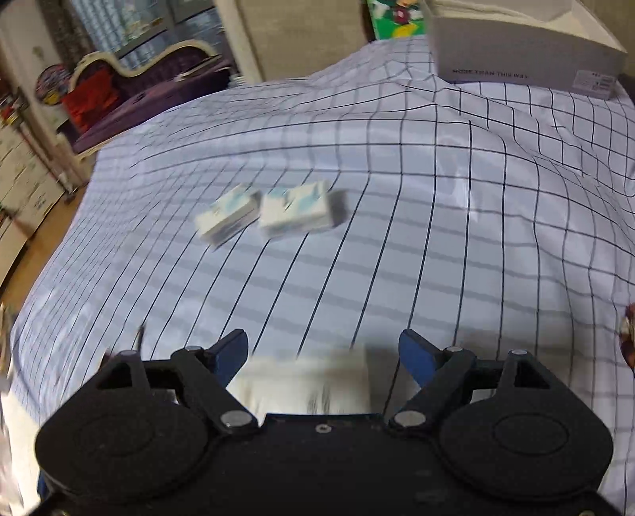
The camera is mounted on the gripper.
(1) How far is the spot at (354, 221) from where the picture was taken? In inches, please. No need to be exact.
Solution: approx. 12 inches
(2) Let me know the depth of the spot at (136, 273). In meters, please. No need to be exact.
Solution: approx. 0.36 meters
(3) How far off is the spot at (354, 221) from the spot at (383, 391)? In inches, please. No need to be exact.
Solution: approx. 7 inches
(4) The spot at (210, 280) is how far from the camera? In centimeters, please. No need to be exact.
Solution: approx. 31 centimeters
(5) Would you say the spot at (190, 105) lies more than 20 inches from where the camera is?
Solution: yes
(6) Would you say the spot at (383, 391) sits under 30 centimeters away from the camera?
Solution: yes
